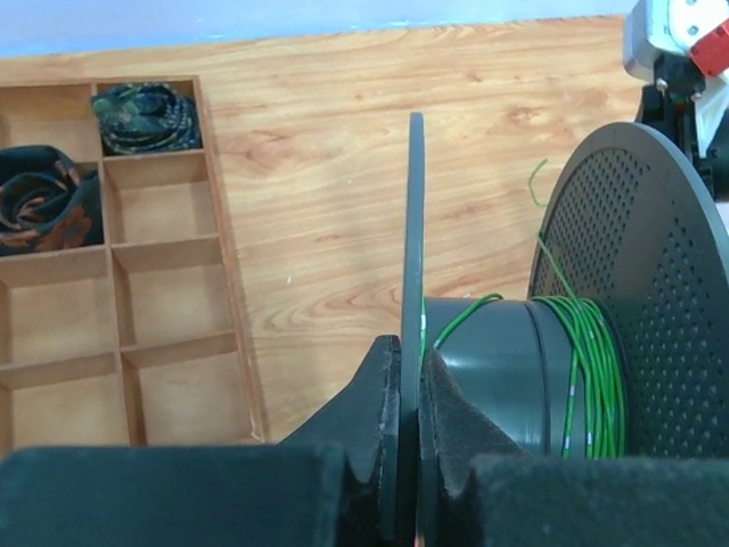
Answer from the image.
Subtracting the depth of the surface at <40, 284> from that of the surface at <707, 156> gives -17.1 centimeters.
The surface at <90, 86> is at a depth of 52.6 centimeters.
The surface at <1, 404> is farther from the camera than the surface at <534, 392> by 26.2 centimeters.
